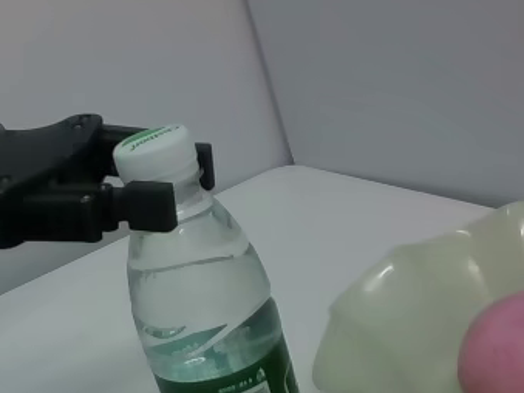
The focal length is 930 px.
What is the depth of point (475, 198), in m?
0.659
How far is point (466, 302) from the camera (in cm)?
48.7
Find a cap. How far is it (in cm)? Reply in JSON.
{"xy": [161, 153], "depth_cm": 35.2}
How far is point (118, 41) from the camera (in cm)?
80.9
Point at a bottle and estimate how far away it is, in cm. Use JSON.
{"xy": [206, 316], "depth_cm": 37.3}
